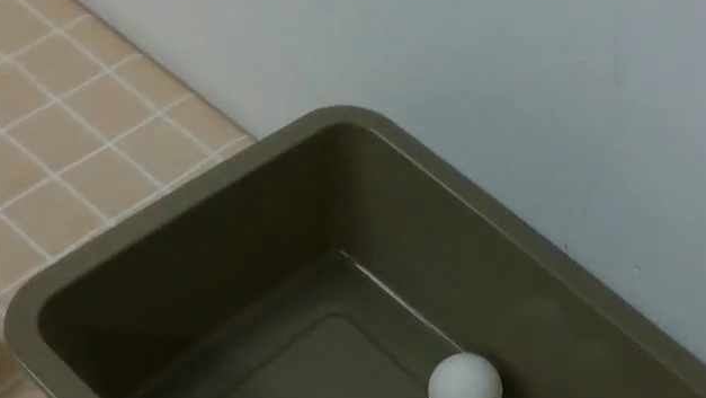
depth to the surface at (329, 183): 58.8 cm
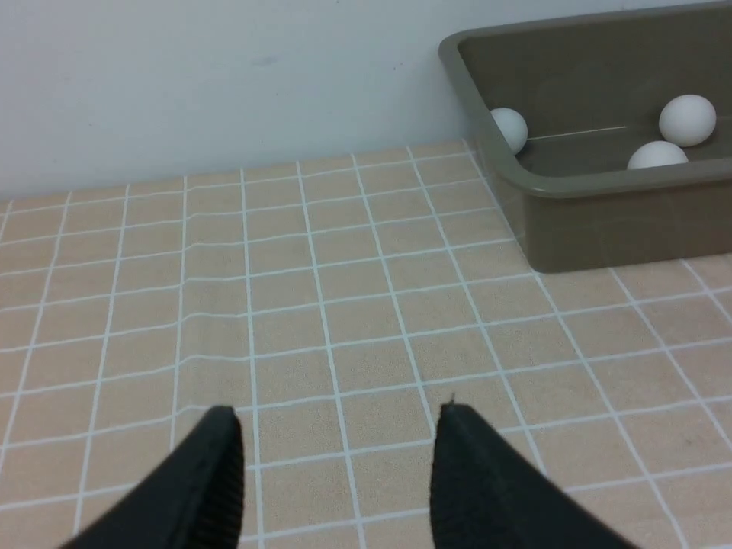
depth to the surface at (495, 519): 8.5 cm
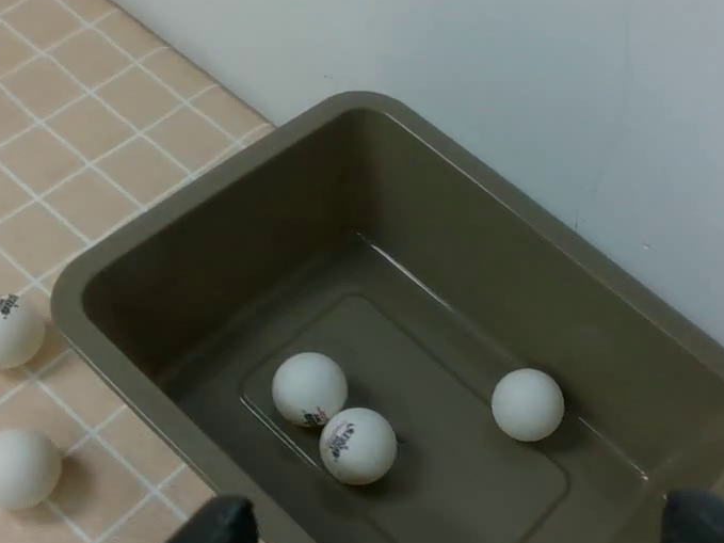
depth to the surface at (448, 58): 51.1 cm
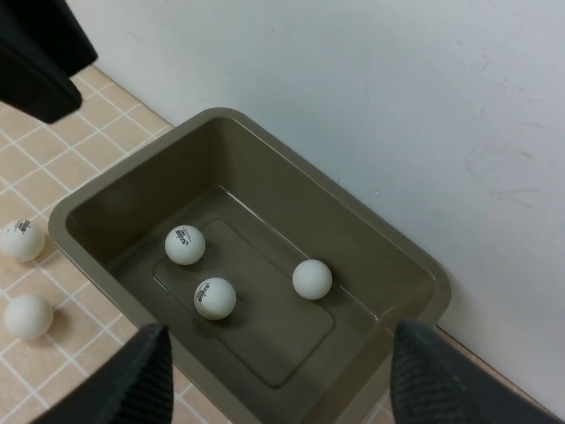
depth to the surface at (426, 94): 40.7 cm
